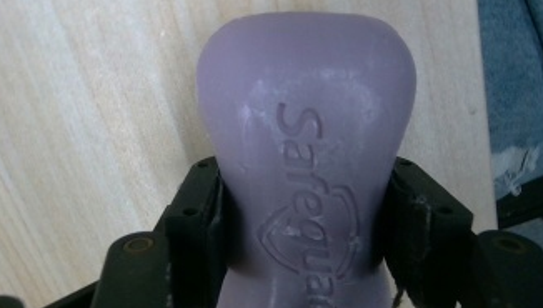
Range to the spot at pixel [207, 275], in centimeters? 7.1
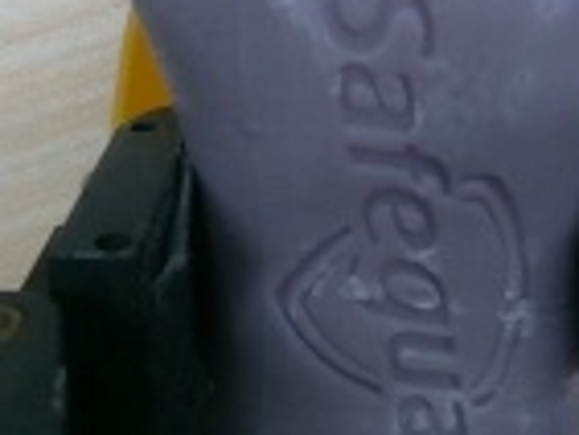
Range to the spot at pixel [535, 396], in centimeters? 8.3
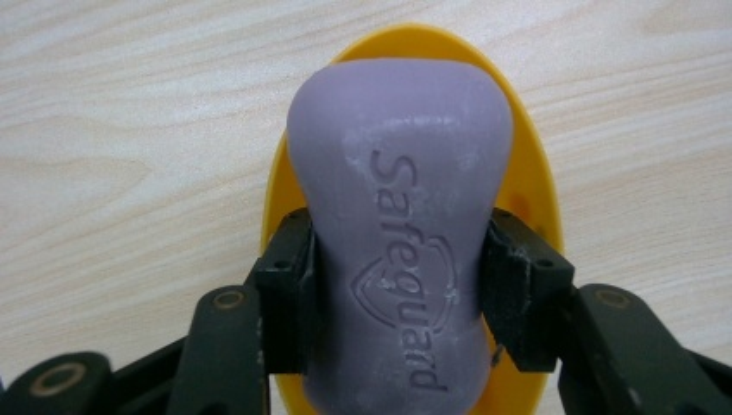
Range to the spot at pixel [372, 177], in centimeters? 6.9
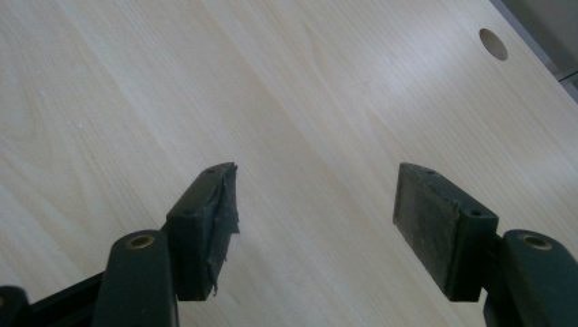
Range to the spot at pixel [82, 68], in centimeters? 15.9
